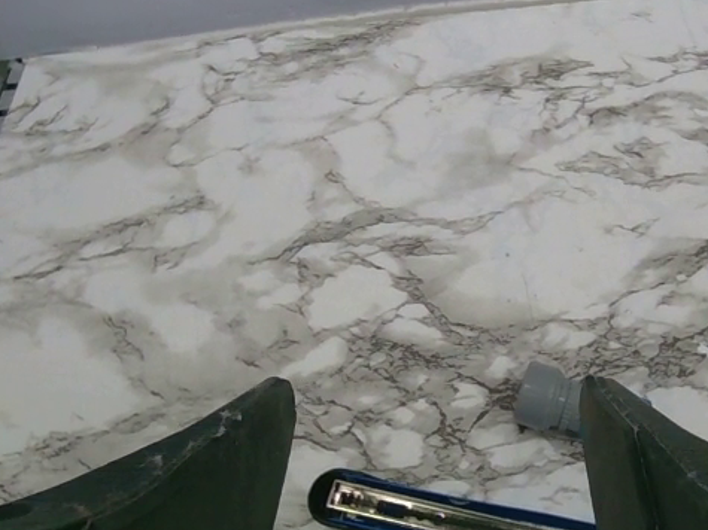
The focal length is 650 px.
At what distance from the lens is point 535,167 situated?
1.353 feet

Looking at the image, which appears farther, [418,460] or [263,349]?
[263,349]

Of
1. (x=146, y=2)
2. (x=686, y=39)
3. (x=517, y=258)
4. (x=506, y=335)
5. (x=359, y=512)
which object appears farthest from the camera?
(x=146, y=2)

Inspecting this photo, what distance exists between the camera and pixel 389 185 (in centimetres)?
42.9

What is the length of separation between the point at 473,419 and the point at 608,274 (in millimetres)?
118

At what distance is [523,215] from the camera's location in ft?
1.292

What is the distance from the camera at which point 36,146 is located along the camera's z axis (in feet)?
1.691

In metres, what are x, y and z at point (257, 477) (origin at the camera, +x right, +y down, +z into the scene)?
(-0.017, 0.039, 0.122)

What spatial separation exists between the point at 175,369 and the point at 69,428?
6.3cm

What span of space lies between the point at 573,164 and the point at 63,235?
0.336 meters

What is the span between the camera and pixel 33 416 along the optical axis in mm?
391

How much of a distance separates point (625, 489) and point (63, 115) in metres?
0.520

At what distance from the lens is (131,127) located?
50.7cm

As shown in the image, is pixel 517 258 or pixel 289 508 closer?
pixel 289 508

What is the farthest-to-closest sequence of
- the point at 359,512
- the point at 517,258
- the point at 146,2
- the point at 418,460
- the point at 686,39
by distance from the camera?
the point at 146,2 → the point at 686,39 → the point at 517,258 → the point at 418,460 → the point at 359,512

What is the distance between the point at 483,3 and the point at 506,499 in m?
0.384

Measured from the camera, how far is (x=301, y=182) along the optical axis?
446 millimetres

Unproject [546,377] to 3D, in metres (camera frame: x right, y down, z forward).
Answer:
(0.094, 0.055, 0.304)

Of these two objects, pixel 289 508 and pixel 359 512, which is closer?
pixel 359 512

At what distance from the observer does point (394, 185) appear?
0.428 meters

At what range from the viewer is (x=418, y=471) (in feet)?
1.059

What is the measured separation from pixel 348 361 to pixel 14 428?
189mm

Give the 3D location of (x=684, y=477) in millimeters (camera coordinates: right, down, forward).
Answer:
(44, 29, 79)
